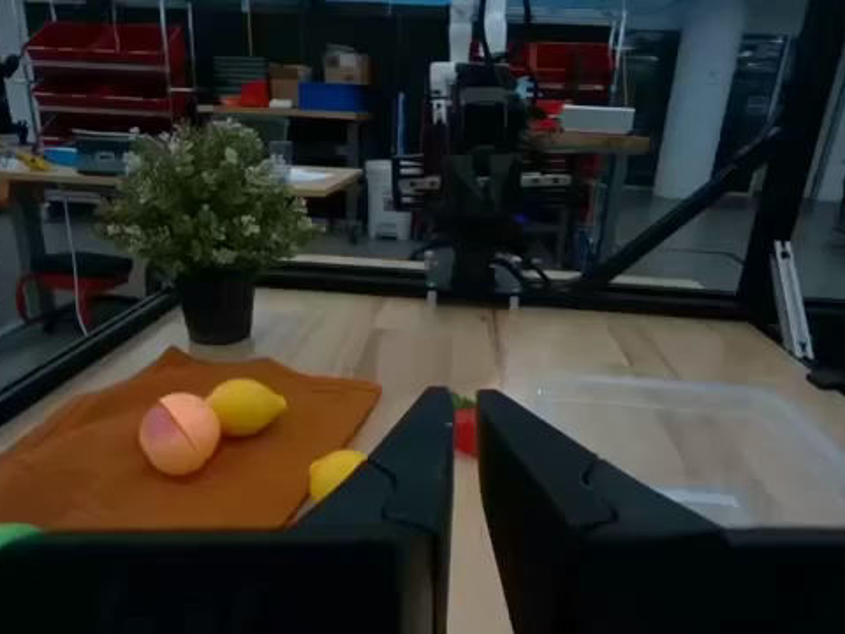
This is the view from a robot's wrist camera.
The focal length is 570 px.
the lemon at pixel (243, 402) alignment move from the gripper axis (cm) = left 14; down 14
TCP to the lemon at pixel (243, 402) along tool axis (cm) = 28
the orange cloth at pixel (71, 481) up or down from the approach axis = down
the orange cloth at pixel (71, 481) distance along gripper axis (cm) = 20
